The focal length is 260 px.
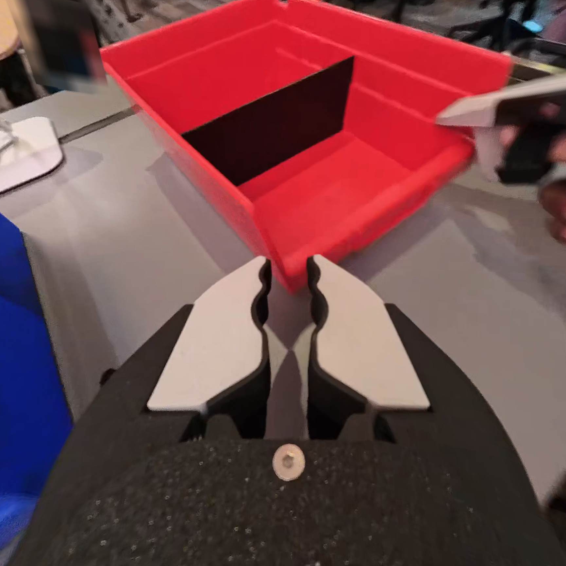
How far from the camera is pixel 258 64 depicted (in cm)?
33.3

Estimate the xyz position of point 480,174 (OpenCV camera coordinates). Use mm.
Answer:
(201, -111, 257)

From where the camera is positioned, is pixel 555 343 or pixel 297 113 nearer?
pixel 555 343

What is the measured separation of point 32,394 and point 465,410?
0.22 m

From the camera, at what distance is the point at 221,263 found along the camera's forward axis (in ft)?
0.79

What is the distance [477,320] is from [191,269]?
0.23 metres

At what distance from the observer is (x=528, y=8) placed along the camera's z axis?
1.34 m

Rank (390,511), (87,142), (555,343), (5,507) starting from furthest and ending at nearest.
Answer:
(87,142)
(555,343)
(5,507)
(390,511)

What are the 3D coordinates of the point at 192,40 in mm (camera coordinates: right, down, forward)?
(-96, -261, 281)

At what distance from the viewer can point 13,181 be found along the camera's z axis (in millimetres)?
335

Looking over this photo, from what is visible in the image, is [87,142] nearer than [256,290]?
No

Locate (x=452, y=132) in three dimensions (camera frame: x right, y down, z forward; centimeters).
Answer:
(14.5, -12.9, 21.7)

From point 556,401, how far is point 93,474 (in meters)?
0.23

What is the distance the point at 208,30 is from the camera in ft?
0.93

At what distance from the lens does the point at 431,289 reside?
0.667ft

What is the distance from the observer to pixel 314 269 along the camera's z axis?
11.5 cm

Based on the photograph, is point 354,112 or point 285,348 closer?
point 285,348

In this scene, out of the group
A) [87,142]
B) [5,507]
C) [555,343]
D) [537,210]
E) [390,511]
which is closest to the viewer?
[390,511]

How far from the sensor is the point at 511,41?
149.8 centimetres

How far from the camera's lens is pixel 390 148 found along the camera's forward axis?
275 millimetres

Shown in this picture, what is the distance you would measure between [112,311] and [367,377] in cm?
23.1

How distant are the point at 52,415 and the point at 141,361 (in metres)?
0.16

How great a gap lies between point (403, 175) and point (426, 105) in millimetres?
61
